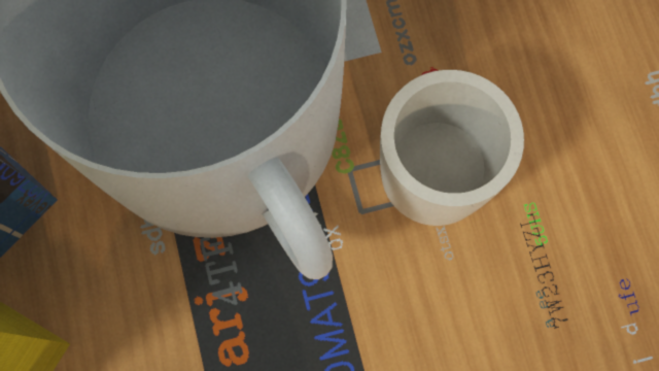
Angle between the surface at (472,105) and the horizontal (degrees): 87°
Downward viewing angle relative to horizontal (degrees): 76°
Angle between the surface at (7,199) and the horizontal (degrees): 90°
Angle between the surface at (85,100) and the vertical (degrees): 4°
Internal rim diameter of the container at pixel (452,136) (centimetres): 4 cm
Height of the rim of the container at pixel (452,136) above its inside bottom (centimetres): 3 cm
